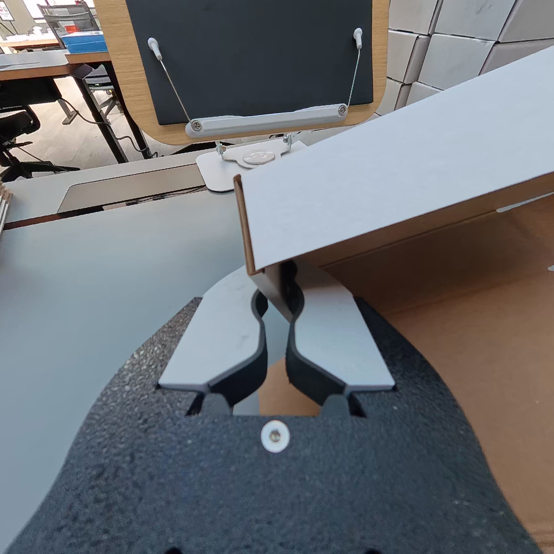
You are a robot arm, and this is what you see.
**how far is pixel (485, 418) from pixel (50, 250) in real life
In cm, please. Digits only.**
45.7

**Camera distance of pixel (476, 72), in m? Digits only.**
0.285

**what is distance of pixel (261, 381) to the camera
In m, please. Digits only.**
0.076

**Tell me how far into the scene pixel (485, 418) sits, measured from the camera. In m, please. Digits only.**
0.126

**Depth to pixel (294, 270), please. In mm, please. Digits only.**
111

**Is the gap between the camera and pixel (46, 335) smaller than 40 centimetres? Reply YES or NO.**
YES

